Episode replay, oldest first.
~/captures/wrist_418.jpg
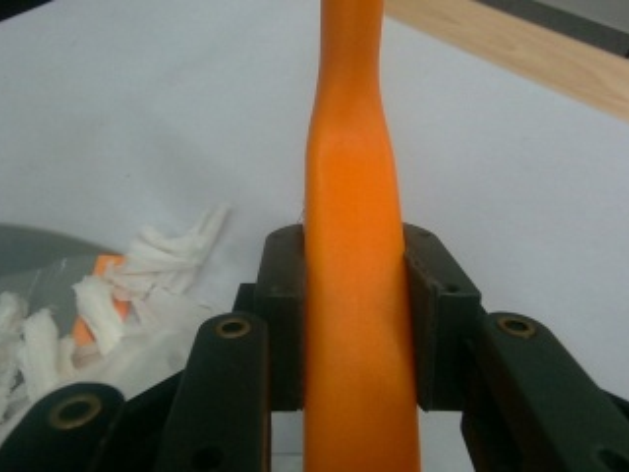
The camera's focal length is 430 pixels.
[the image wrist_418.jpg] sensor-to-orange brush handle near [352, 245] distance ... 9 centimeters
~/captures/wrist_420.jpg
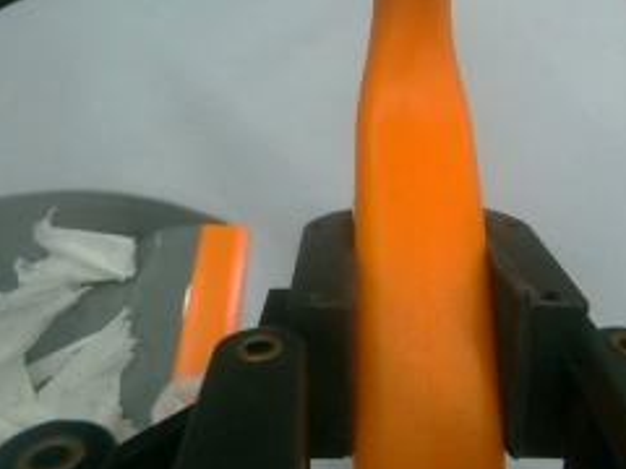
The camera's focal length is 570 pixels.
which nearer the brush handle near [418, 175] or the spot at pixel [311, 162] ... the brush handle near [418, 175]
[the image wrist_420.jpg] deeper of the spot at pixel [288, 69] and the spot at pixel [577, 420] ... the spot at pixel [288, 69]
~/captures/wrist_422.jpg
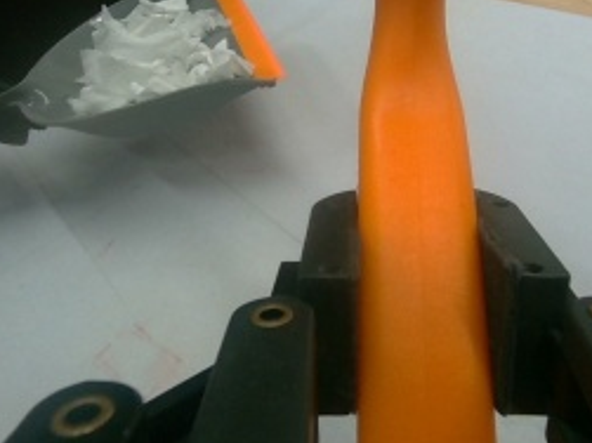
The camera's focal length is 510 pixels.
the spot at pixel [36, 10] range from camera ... 67 centimeters
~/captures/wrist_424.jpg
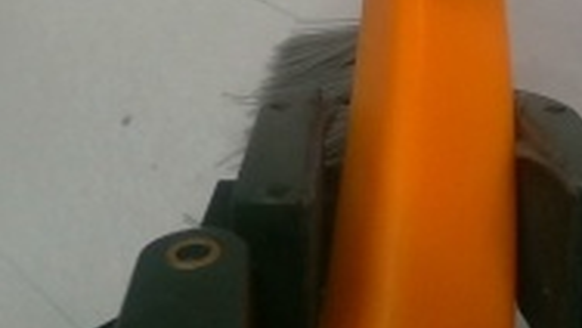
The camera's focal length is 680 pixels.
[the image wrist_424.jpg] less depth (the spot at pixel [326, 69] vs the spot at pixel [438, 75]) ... the spot at pixel [438, 75]
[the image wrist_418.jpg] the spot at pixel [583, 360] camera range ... 17 centimeters
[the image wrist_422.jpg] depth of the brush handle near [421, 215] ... 9 centimeters
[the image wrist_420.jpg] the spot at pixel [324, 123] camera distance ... 24 centimeters
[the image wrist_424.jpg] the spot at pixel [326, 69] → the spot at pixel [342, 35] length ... 1 centimeter
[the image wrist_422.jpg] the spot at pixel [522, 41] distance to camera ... 38 centimeters
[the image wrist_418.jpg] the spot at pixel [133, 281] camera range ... 19 centimeters
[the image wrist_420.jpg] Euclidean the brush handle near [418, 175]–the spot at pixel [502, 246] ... 2 centimeters
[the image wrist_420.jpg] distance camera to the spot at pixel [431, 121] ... 10 centimeters
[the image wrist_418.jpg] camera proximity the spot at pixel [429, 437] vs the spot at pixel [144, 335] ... the spot at pixel [429, 437]
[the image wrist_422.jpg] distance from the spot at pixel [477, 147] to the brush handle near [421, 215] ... 24 centimeters
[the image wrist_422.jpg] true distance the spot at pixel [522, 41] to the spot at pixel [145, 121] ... 29 centimeters
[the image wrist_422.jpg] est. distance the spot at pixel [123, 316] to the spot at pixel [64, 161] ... 19 centimeters
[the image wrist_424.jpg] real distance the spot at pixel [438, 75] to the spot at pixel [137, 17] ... 13 centimeters
